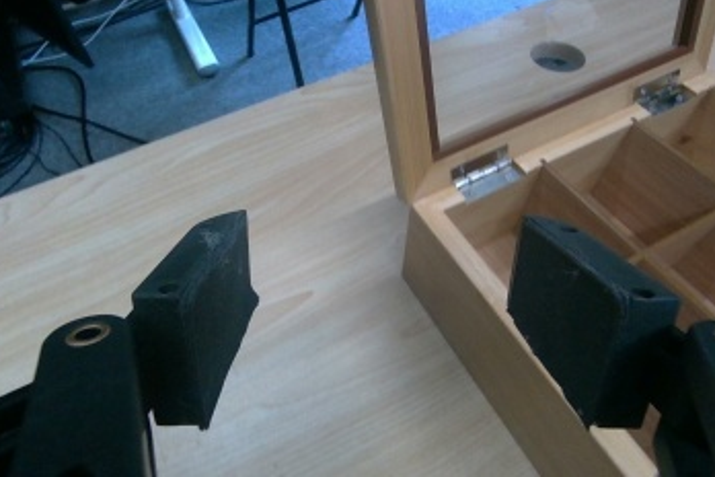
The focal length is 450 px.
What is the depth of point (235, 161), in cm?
35.9
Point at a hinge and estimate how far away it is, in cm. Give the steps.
Pixel: (483, 173)
Opposite edges: (478, 159), (494, 190)
Span in the image = √((494 - 478)² + (190 - 159)²) = 35 px
True span ≈ 1.9 cm
Depth = focal length · true span / span in the image = 450 · 1.9 / 35 = 24.4 cm
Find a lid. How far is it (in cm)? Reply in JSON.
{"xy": [496, 87], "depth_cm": 23.6}
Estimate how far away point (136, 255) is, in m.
0.310
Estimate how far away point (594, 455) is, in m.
0.170
